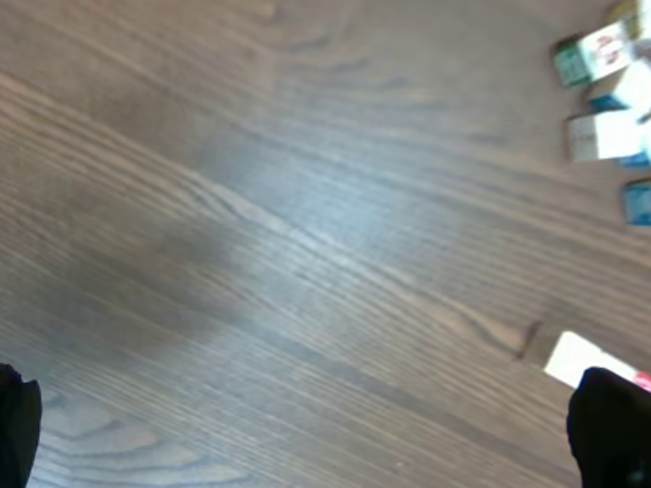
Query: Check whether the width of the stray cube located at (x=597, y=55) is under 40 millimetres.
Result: yes
